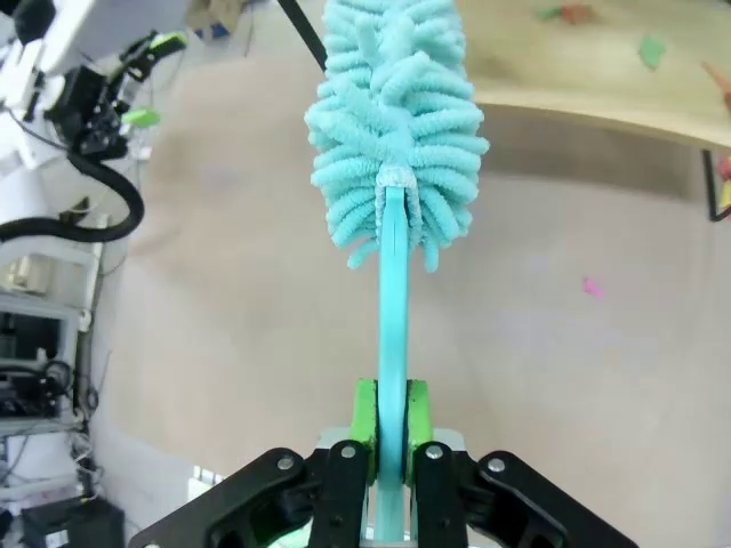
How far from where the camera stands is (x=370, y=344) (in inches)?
17.72

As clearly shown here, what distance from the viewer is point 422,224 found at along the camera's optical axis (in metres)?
0.139

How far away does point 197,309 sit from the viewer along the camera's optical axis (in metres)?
0.562

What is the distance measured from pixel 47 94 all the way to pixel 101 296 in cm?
191.0

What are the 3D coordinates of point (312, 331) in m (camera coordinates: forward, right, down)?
(0.481, -0.049, 0.054)

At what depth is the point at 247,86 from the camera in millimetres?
576

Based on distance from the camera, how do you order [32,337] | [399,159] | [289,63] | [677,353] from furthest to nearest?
[32,337] → [289,63] → [677,353] → [399,159]

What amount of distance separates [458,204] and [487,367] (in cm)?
29.1

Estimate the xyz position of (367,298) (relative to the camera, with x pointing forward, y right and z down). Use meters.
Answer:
(0.459, 0.014, 0.015)

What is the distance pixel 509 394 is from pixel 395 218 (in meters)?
0.319

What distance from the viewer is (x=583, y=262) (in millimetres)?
370

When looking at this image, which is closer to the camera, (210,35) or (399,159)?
(399,159)

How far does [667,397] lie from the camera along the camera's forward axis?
1.037 feet

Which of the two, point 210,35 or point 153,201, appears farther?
point 210,35

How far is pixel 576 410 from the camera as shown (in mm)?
355

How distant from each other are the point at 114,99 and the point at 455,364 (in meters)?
0.459

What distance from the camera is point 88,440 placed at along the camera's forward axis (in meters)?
1.902

